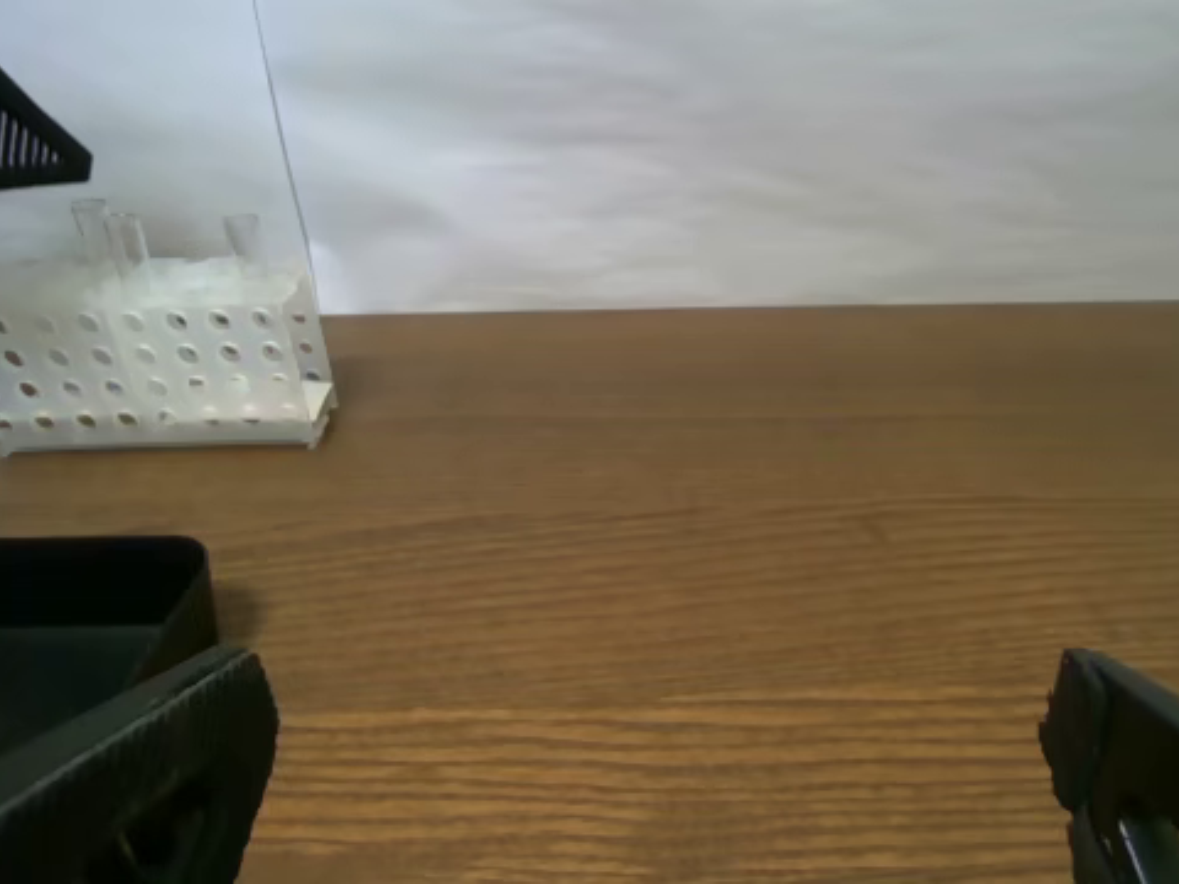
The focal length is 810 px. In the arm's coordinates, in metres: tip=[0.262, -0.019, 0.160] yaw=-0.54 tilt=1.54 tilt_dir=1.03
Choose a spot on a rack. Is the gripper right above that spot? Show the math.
Rack: pixel (133, 357)
Where the gripper would land: below the image
Gap right in the image: about -0.289 m
Gap up in the image: about 0.325 m
Image right, in the arm's axes = (cos(yaw), sin(yaw)) = (cos(-0.54), sin(-0.54)) = (0.858, -0.514)
Image up, in the arm's axes = (-sin(yaw), cos(yaw)) = (0.514, 0.858)
Move = gap right * image right + gap up * image up = -0.289 * (0.858, -0.514) + 0.325 * (0.514, 0.858) = (-0.081, 0.427) m
New position = tip + move = (0.262, -0.019) + (-0.081, 0.427) = (0.181, 0.408) m
Length of the move = sqrt((-0.081)^2 + 0.427^2) = 0.435 m
Lined up (within 0.02 m)? 0.435 >= 0.02, so no
